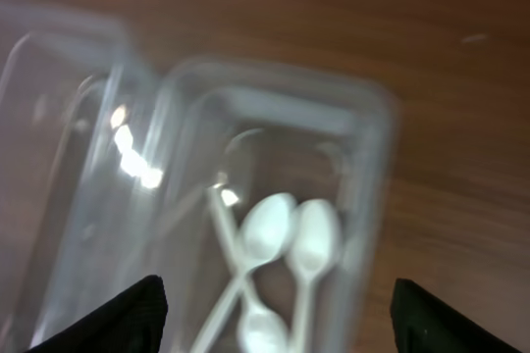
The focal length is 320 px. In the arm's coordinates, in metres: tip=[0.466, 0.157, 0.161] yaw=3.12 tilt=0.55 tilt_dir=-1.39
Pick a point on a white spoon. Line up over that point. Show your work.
White spoon: pixel (312, 256)
Going straight down, the gripper lands at: (304, 239)
Offset right in the image ≈ 0.007 m
Offset up in the image ≈ -0.014 m
Image right, in the arm's axes = (cos(yaw), sin(yaw)) = (cos(3.12), sin(3.12)) = (-1.000, 0.022)
Image up, in the arm's axes = (-sin(yaw), cos(yaw)) = (-0.022, -1.000)
Move = offset right × image right + offset up × image up = 0.007 × (-1.000, 0.022) + (-0.014) × (-0.022, -1.000) = (-0.007, 0.014) m
New position = tip + move = (0.466, 0.157) + (-0.007, 0.014) = (0.459, 0.171) m
Distance to move = √((-0.007)² + 0.014²) = 0.016 m
Lined up to begin with (within 0.02 m)? 0.016 < 0.02, so yes
